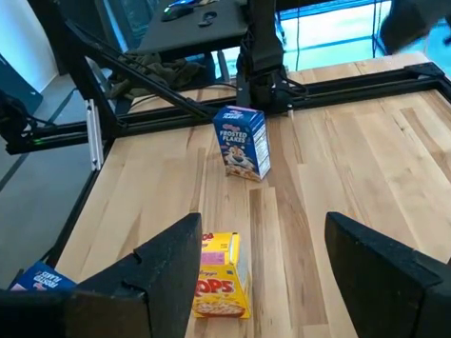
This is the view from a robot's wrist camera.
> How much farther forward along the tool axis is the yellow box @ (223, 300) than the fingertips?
182 millimeters
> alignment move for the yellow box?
Left: 28 millimeters, then down: 206 millimeters
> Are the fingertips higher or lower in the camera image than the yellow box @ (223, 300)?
Higher
